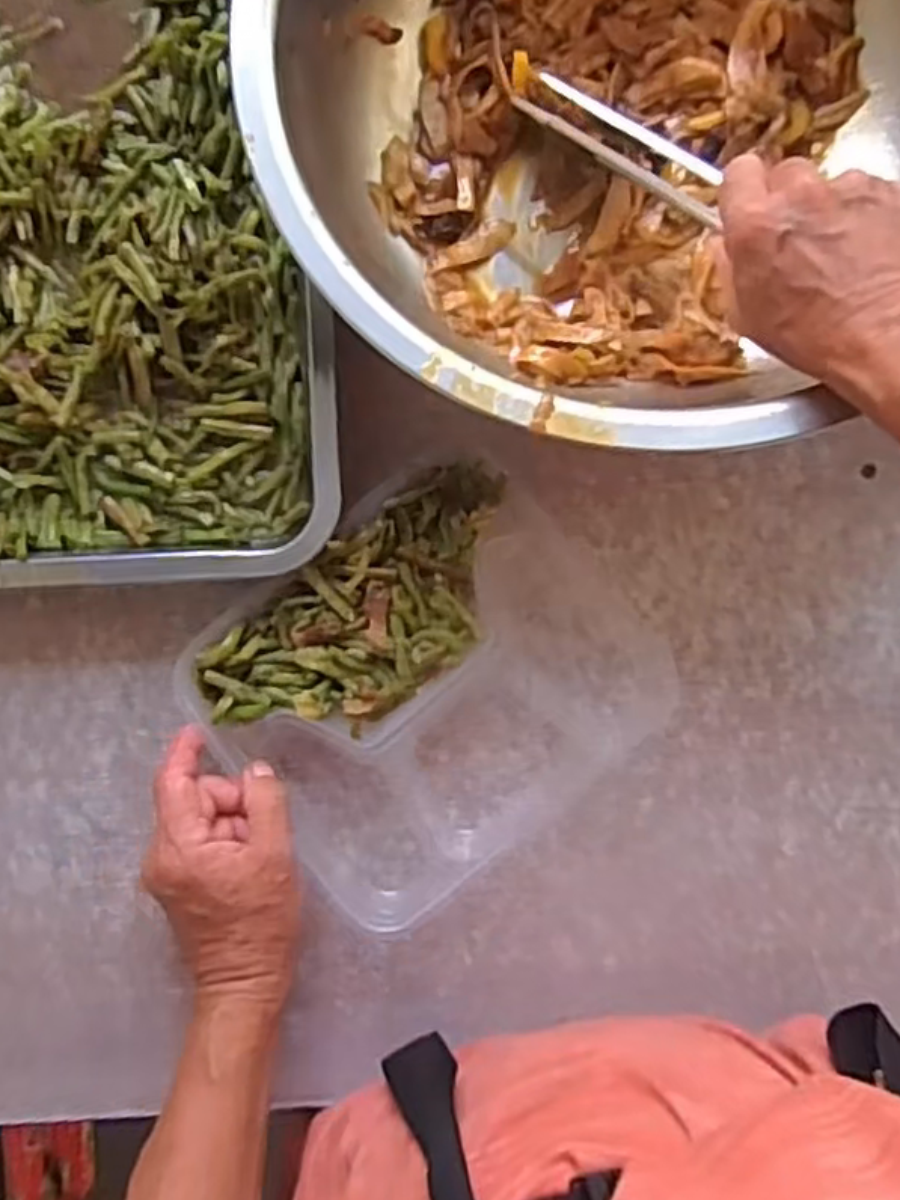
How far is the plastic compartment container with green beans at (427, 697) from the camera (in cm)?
50.7
